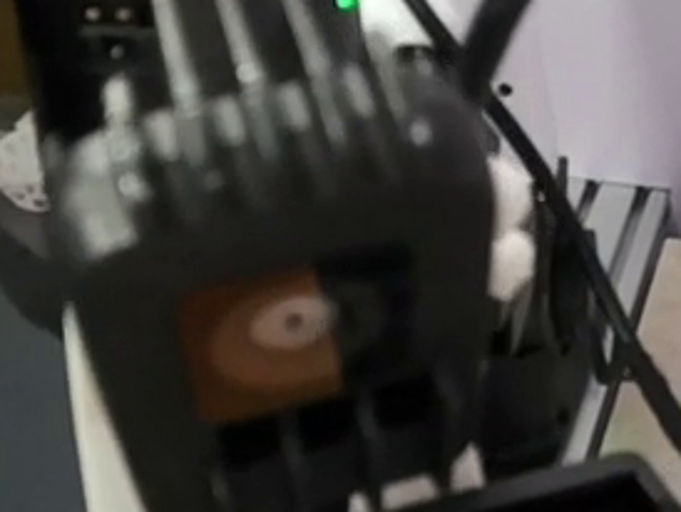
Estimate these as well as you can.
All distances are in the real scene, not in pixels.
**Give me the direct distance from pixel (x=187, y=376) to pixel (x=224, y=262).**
0.015 m

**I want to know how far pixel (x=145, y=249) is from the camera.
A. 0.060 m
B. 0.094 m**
B. 0.094 m

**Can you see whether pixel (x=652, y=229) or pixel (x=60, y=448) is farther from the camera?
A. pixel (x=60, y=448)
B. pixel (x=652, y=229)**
B. pixel (x=652, y=229)

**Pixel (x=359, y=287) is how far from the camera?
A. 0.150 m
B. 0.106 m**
B. 0.106 m

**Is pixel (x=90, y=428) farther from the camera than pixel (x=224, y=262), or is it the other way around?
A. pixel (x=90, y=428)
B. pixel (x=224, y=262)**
A. pixel (x=90, y=428)

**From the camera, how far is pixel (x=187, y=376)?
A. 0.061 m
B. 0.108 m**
B. 0.108 m

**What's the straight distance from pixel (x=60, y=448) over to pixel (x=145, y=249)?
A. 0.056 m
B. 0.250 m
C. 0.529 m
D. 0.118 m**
C. 0.529 m

